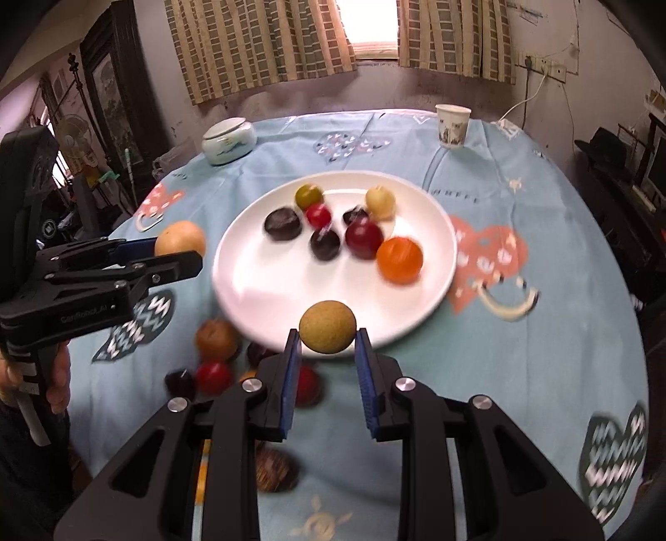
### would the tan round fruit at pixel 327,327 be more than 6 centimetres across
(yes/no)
No.

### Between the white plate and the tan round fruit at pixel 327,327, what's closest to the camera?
tan round fruit

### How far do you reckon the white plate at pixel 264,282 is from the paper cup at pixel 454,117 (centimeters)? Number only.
43.9

